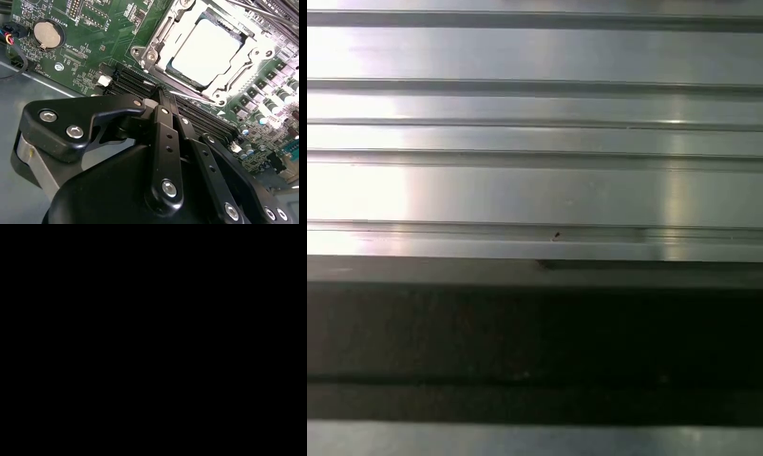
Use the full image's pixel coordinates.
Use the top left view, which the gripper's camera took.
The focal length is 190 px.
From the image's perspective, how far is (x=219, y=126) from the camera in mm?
194

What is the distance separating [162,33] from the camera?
14.0cm

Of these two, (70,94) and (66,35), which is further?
(70,94)

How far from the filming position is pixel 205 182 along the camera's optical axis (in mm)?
76

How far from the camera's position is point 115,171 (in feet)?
0.232

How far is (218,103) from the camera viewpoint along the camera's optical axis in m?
0.179

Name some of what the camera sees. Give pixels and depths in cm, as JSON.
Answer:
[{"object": "motherboard socket", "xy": [159, 35], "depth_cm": 14.1}, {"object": "coin battery", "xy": [46, 34], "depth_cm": 14.2}, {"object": "cpu", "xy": [205, 50], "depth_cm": 14.4}]

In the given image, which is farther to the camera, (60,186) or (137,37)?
(137,37)

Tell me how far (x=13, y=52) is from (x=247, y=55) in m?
0.195

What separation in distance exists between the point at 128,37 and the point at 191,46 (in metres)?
0.051

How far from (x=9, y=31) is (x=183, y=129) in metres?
0.142

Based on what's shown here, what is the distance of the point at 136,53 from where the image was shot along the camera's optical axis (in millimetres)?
156

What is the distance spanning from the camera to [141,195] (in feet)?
0.217

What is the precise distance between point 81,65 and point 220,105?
134 millimetres

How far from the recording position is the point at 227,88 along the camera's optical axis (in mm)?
166

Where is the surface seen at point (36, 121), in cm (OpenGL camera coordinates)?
(-4.3, -0.4, -7.0)

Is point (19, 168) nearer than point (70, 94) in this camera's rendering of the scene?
Yes

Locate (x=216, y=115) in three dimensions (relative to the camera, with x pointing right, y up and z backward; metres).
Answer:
(0.069, -0.005, -0.188)
